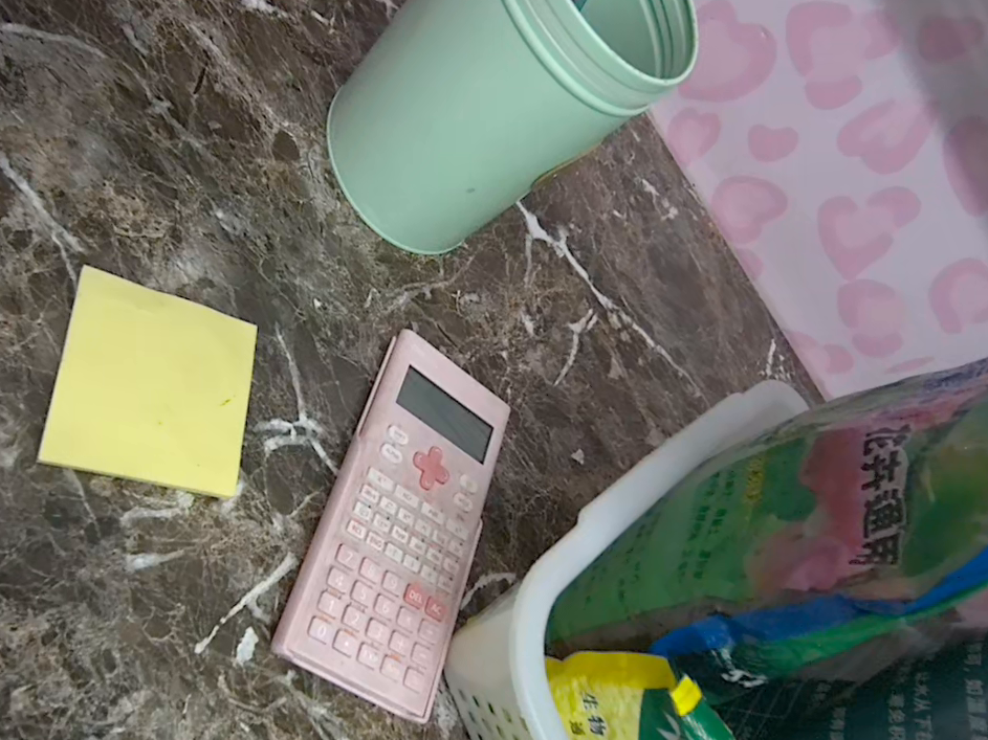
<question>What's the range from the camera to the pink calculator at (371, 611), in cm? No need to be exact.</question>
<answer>31 cm or so.</answer>
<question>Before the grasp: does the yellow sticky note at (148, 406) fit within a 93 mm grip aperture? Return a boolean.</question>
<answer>true</answer>
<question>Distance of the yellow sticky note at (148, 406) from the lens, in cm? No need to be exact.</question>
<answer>29 cm from the camera.</answer>
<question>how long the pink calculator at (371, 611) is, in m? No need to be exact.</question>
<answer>0.16 m.</answer>
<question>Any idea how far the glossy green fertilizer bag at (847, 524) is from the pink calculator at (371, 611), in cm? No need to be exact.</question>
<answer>Approximately 19 cm.</answer>
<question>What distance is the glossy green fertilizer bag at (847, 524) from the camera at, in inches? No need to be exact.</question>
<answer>The camera is 9 in from the glossy green fertilizer bag at (847, 524).</answer>
